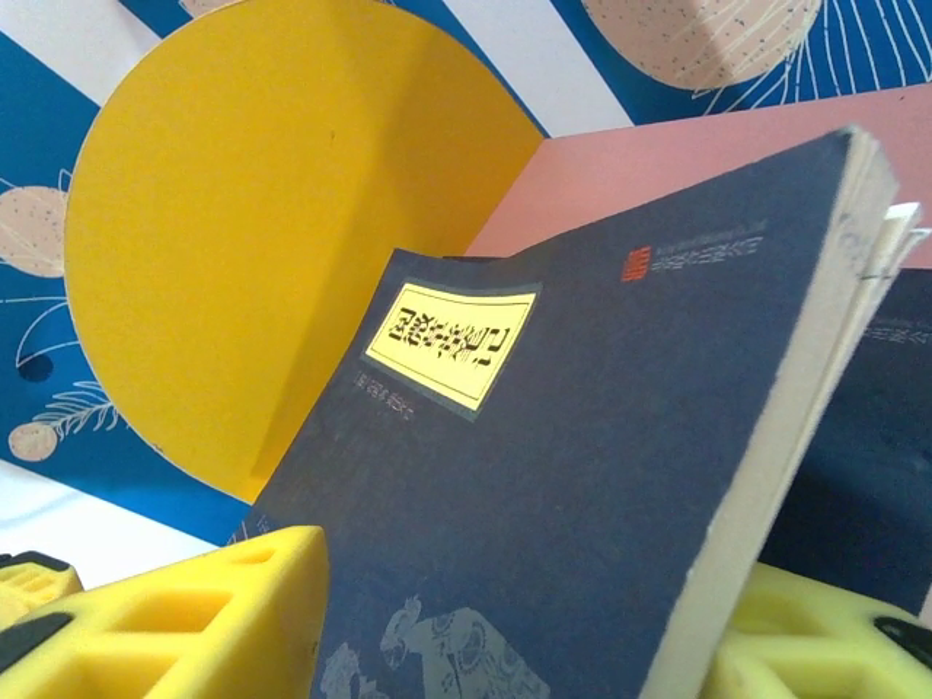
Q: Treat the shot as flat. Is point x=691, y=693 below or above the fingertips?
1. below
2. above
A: 1
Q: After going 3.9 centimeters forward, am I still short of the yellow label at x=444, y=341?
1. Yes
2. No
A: 1
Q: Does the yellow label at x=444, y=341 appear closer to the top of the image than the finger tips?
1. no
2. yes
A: 2
